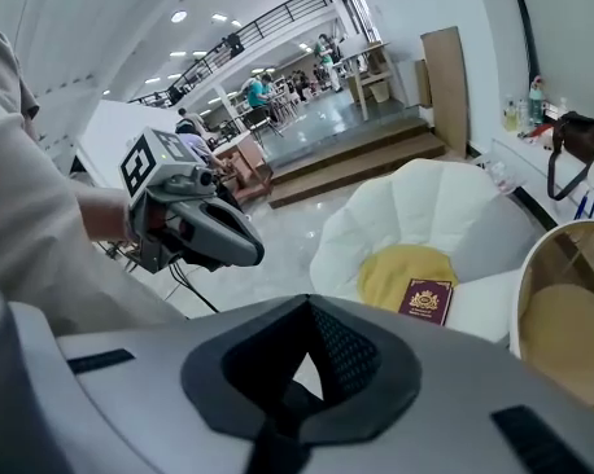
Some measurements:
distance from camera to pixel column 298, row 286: 129.3 centimetres
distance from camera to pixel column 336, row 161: 190.5 centimetres
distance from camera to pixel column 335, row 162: 191.8 centimetres
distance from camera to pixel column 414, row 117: 169.4 centimetres
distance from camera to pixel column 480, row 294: 46.8 centimetres
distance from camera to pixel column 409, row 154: 146.4 centimetres
